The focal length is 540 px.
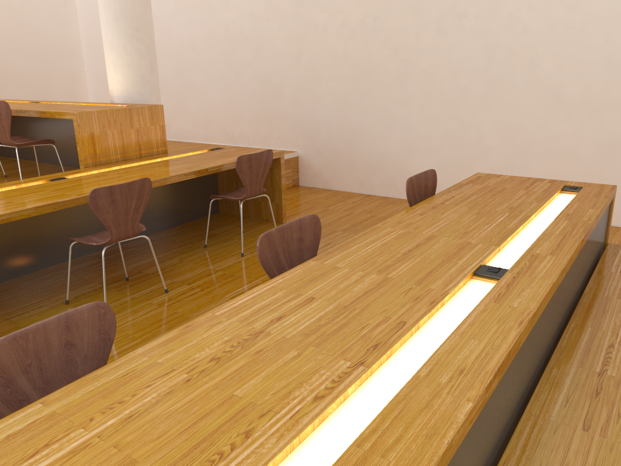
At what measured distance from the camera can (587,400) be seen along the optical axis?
1.59 m

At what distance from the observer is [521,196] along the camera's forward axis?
8.86 ft

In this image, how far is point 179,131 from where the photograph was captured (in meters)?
6.78

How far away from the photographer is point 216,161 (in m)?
3.91

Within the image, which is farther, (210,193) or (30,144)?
(210,193)

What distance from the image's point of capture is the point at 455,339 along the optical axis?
1325 mm

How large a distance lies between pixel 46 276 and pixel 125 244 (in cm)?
70

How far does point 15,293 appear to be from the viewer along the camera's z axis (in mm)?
3190

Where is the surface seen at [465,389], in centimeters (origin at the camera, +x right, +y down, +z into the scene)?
(32, 33, 112)

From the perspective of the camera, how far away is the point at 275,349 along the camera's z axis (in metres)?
1.29

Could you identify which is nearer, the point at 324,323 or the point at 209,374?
the point at 209,374

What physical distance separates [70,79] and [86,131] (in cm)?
429

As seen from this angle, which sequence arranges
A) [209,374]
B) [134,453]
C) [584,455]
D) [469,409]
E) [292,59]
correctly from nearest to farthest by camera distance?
[134,453], [469,409], [209,374], [584,455], [292,59]

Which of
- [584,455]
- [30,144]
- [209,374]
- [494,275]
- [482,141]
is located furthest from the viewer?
[482,141]

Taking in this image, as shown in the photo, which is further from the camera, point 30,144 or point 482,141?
point 482,141

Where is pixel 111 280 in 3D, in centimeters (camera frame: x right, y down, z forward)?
(-124, 30, 335)

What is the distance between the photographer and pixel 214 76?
6.21 metres

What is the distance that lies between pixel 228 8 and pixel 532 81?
10.8 feet

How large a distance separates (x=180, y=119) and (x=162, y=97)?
1.29 ft

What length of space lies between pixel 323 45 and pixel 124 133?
2.29m

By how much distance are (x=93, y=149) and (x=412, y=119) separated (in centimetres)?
278

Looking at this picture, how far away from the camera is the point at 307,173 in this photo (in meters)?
5.81

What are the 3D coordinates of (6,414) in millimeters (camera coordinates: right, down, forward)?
(-672, 402, 1191)
